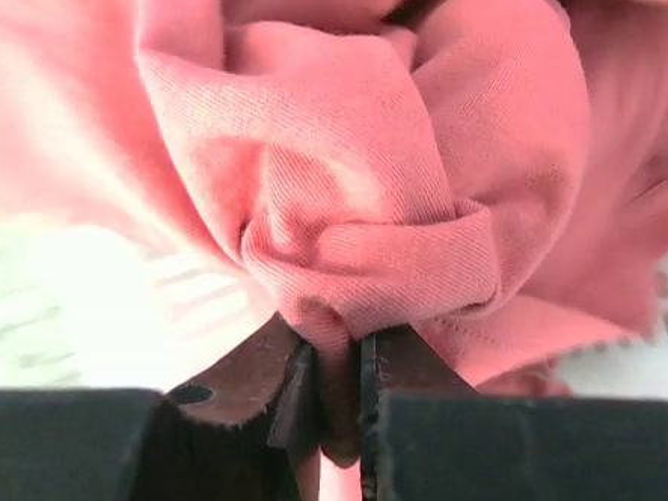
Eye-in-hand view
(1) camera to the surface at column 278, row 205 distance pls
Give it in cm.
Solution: 11.0 centimeters
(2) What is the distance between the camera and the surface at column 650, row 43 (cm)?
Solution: 19.1 centimeters
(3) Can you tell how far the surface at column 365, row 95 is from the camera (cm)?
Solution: 11.0 centimeters
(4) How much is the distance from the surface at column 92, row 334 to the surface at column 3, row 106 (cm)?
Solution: 20.5 centimeters
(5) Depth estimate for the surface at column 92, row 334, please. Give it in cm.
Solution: 34.0 centimeters
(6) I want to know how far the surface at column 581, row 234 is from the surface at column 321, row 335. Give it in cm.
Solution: 13.8 centimeters
